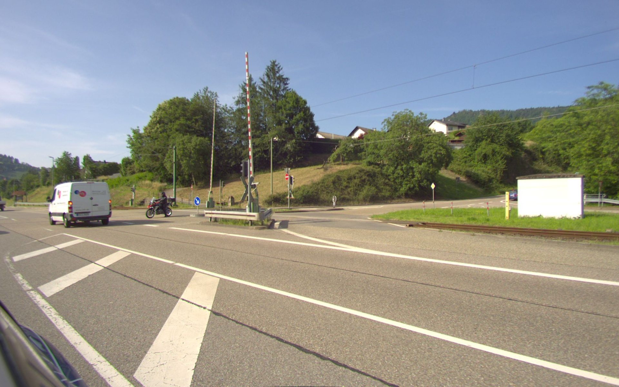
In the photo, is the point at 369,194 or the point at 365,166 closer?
the point at 369,194

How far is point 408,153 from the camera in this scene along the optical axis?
171 feet

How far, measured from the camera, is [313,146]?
215 feet

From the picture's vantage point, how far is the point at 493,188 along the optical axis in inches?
2552

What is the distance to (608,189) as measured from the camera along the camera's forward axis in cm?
3278

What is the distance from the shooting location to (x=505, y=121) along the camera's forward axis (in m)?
75.2

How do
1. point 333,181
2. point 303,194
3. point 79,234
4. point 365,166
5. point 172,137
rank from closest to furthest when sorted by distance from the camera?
point 79,234, point 303,194, point 333,181, point 365,166, point 172,137

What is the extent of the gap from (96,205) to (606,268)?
61.0 ft

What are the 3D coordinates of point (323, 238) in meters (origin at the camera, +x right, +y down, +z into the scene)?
(0.60, 1.44, 10.35)

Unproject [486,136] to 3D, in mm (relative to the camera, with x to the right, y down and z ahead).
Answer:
(40202, -11931, 71324)

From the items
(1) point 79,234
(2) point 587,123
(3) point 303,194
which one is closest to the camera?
(1) point 79,234

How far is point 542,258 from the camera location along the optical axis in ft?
23.0

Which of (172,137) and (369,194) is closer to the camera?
(369,194)

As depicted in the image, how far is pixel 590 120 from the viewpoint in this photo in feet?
101

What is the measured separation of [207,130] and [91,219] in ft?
162

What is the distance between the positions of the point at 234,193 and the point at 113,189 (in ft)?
99.5

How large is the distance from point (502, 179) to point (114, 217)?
76597 millimetres

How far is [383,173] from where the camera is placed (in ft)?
170

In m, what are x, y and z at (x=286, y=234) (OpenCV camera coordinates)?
(-0.67, 1.47, 11.59)

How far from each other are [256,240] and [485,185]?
67.2m

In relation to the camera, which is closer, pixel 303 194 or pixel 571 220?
pixel 571 220

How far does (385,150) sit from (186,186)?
36920 mm

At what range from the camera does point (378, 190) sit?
4906cm
